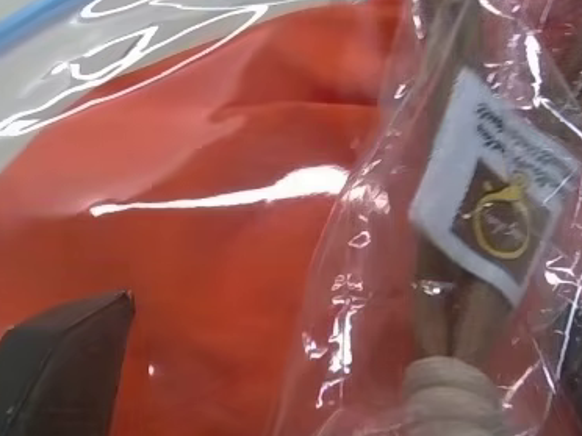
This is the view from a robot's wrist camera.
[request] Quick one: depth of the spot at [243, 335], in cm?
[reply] around 10.0cm
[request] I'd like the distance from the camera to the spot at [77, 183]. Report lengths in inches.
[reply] around 4.7in
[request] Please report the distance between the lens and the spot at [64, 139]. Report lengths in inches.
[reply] around 5.0in
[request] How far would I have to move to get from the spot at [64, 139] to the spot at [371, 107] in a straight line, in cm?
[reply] around 6.2cm
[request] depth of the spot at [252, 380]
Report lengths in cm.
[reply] around 9.6cm
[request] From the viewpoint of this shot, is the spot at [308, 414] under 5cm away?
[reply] no
